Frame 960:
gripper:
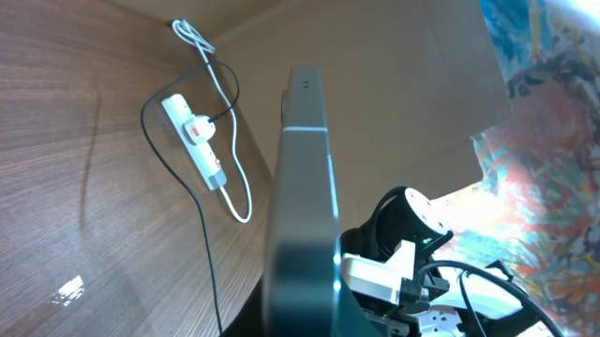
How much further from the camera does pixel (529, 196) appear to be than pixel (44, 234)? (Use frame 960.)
Close to 211.9 cm.
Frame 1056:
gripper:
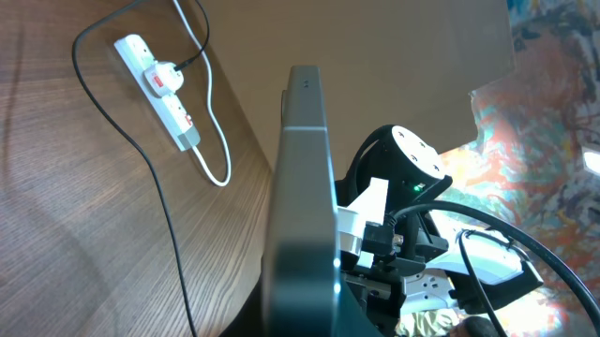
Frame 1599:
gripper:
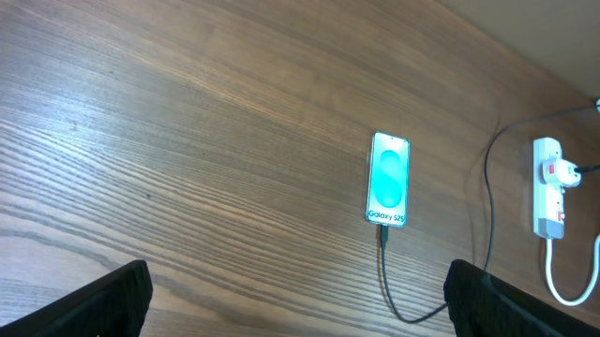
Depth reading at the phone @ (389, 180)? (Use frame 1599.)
About 48.1 cm from the camera.
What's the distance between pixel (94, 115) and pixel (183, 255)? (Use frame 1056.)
It comes to 22.8 cm.
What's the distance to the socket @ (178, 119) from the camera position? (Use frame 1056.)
Roughly 53.0 cm from the viewpoint.
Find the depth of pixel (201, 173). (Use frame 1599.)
That's 38.7 cm.
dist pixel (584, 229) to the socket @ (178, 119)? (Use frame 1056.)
Somewhere around 338.8 cm.
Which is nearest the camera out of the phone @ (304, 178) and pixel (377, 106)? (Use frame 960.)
It's the phone @ (304, 178).
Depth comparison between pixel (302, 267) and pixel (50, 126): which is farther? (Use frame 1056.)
Pixel (50, 126).
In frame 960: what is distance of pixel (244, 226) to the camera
It's roughly 70.5 cm from the lens.
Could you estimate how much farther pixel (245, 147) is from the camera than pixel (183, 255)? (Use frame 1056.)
It's 39.7 cm deeper.
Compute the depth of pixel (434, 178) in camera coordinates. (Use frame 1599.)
52.4 cm, roughly.
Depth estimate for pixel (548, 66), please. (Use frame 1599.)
Estimated at 70.0 cm.
